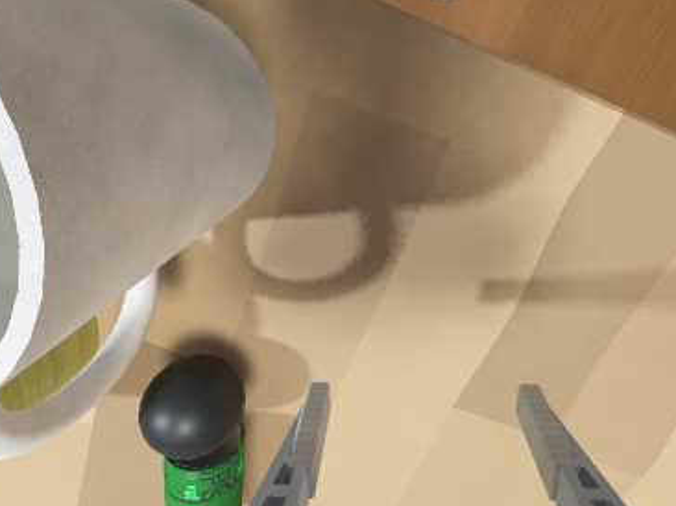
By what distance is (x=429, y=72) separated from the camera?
13.6 cm

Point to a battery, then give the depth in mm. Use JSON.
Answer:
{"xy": [204, 503], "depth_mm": 183}

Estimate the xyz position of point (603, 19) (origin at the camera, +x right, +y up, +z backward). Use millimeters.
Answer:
(614, 540, -822)

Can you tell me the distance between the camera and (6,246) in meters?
0.124

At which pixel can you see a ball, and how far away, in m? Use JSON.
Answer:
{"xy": [191, 407], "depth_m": 0.160}

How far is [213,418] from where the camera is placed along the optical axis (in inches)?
6.42

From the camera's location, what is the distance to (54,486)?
0.237 metres

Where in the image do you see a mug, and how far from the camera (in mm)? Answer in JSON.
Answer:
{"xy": [78, 154], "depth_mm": 59}

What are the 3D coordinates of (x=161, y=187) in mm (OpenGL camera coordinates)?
(-33, 13, -80)

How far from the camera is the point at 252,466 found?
21.8 centimetres

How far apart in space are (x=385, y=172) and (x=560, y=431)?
10.1cm

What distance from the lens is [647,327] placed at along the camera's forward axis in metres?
0.162

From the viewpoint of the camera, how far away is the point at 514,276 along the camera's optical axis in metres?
0.160

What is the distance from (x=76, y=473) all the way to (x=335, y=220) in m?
0.195

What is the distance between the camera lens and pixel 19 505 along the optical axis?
24.6 centimetres
